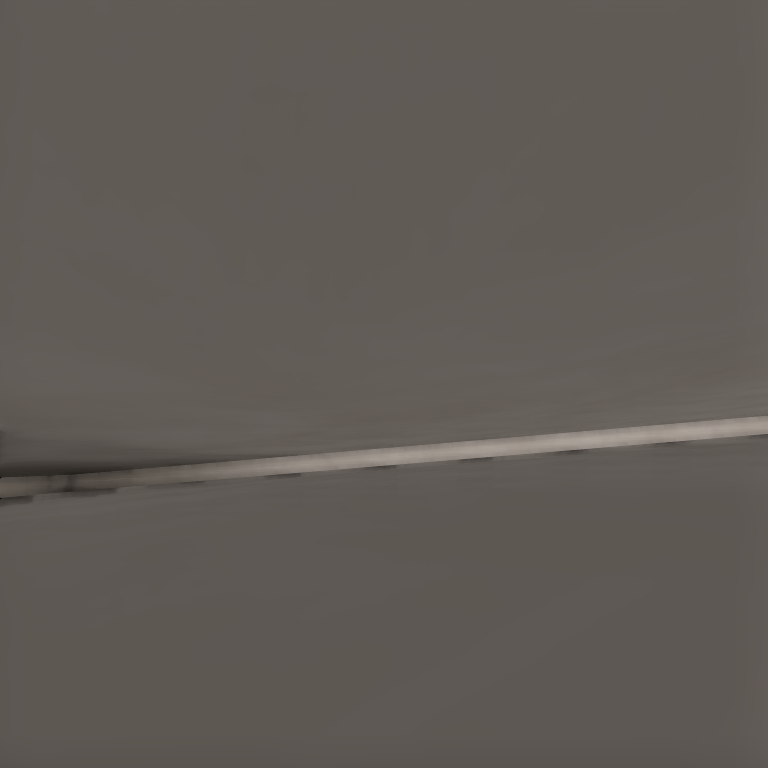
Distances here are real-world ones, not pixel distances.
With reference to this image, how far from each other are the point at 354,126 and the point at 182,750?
0.359ft

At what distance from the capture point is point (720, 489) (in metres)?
0.083

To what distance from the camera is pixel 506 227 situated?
0.124 metres

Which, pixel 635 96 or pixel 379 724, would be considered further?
pixel 635 96

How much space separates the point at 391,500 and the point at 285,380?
219 mm

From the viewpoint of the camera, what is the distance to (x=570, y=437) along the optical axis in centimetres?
181.7

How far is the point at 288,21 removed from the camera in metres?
0.062

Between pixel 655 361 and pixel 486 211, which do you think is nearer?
pixel 486 211

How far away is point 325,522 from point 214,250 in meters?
0.111

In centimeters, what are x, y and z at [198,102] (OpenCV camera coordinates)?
(-4.4, -6.7, 7.4)

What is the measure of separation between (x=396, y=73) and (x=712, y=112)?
0.089 m

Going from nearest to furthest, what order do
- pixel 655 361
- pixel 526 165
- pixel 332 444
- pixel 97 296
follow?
pixel 526 165, pixel 97 296, pixel 655 361, pixel 332 444

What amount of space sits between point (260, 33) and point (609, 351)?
34.1 cm

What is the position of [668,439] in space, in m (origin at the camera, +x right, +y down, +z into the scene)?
(1.617, 0.316, 1.784)

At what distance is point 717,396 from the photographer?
0.717 metres

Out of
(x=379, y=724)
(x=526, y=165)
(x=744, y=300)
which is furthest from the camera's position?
(x=744, y=300)

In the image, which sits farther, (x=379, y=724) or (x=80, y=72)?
(x=80, y=72)

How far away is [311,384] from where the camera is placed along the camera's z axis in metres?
0.330

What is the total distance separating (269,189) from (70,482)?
2.710 meters

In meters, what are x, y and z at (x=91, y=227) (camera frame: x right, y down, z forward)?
(-0.100, -0.054, 0.108)

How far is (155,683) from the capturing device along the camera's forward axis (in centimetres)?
2.2

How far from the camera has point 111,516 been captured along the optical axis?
0.479 ft

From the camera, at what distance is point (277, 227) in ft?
0.376
